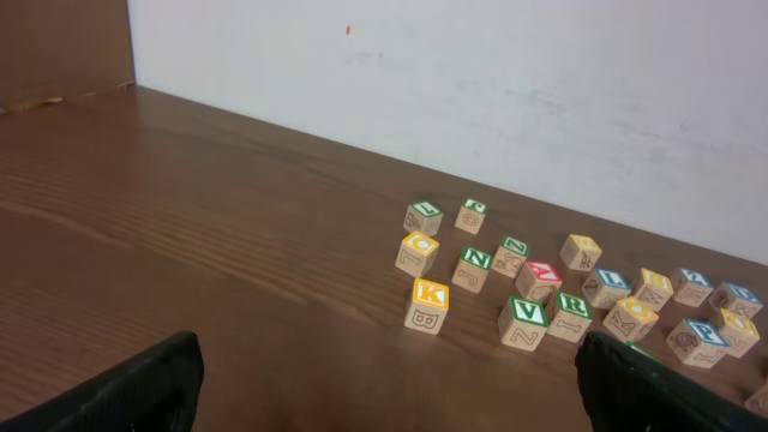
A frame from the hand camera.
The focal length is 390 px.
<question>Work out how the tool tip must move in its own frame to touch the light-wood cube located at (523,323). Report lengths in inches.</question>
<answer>It's 4.4 in to the right, 5.8 in down and 7.0 in forward in the gripper's frame.</answer>
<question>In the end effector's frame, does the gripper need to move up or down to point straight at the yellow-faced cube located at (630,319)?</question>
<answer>You'd move down.</answer>
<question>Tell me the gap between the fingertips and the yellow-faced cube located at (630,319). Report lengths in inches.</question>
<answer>14.0 in.</answer>
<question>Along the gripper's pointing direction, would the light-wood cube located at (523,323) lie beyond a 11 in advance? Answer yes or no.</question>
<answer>no</answer>
